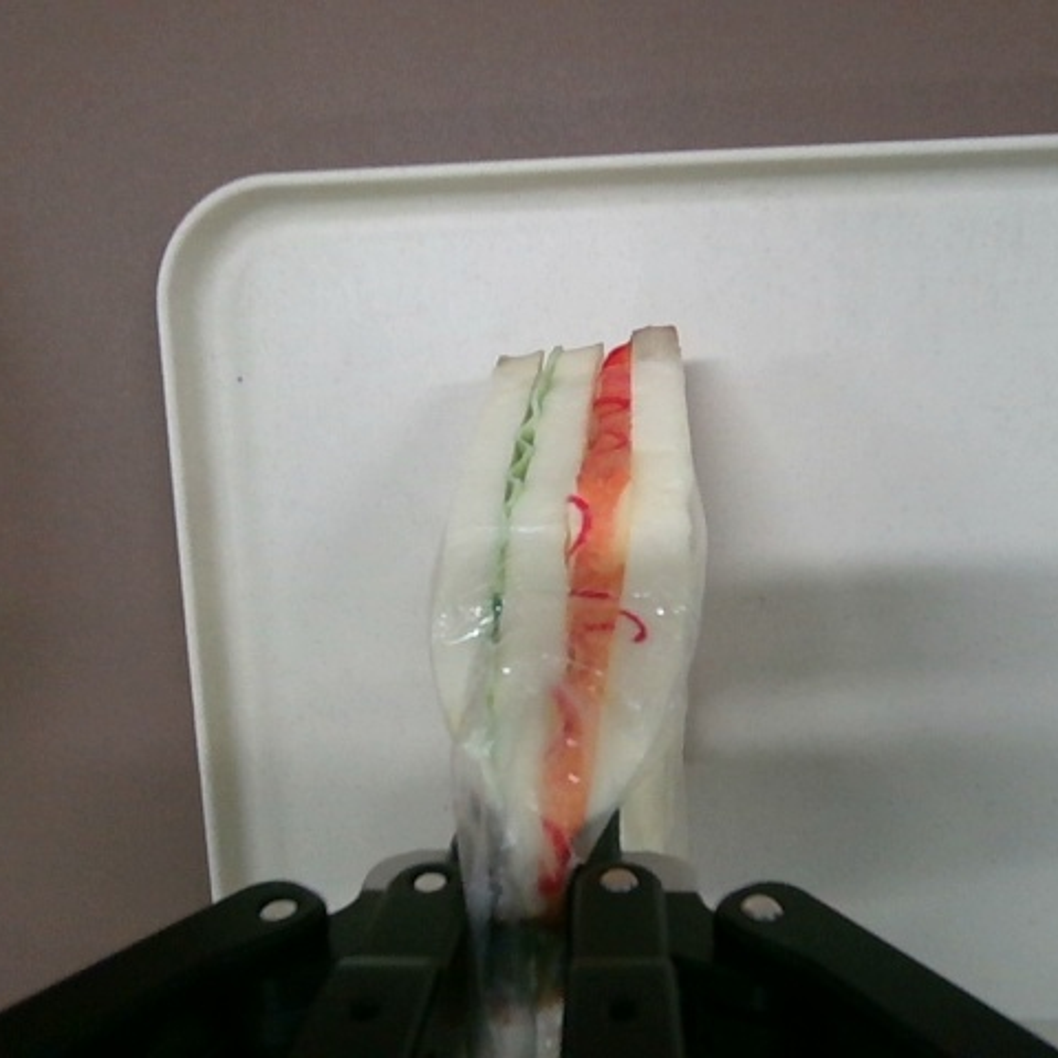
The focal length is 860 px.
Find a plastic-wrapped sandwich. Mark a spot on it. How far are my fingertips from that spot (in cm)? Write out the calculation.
Where the fingertips would meet: at (550, 814), depth ≈ 16.3 cm
Plastic-wrapped sandwich: at (567, 596), depth ≈ 15.3 cm
Ahead = object depth − fingertip depth = 15.3 − 16.3 = -1.0 cm
Right of the fingertips ≈ 0.4 cm
Down from the fingertips ≈ -4.2 cm
Straight-line distance = √(ahead² + right² + down²) = √((-1.0)² + 0.4² + (-4.2)²) = 4.3 cm
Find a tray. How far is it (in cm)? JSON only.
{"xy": [1001, 373], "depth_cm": 23.2}
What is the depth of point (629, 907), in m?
0.111
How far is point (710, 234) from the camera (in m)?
0.232
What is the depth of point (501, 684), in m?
0.145
